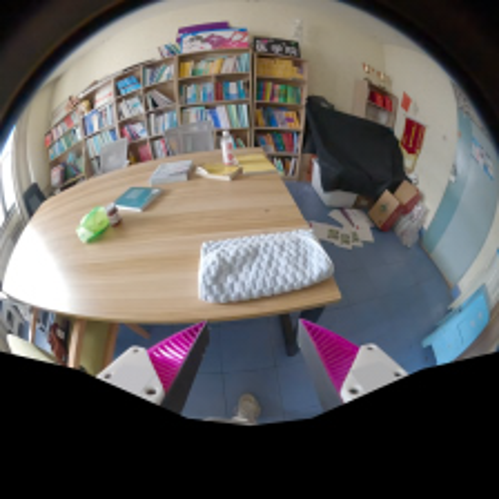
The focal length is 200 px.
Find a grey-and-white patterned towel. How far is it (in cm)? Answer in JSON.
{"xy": [266, 266], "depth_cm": 49.9}
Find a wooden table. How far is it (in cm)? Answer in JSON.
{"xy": [134, 257], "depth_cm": 56.6}
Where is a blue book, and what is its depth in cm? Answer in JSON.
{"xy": [139, 199], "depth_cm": 78.7}
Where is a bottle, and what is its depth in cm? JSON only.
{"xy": [226, 150], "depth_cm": 93.9}
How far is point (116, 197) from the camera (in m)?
0.876
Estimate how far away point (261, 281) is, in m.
0.469
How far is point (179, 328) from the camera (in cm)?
111.8
